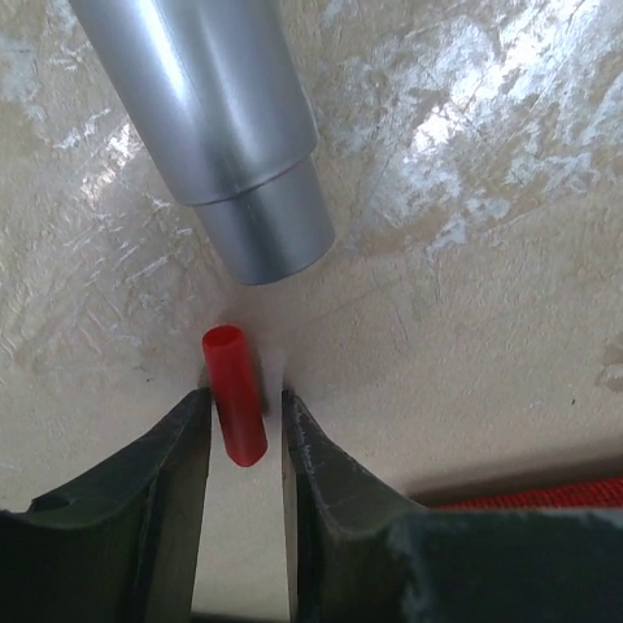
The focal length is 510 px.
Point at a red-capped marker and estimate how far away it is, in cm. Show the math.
Pixel: (222, 343)
Endpoints: (215, 400), (256, 391)
Size in pixels = sqrt((256 - 215)^2 + (400 - 391)^2) = 42 px
Actual size: about 1.1 cm
Depth = focal length * actual size / size in pixels = 510 * 1.1 / 42 = 13.4 cm
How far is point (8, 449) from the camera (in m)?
0.17
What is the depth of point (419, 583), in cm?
3.5
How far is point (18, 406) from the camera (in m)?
0.16
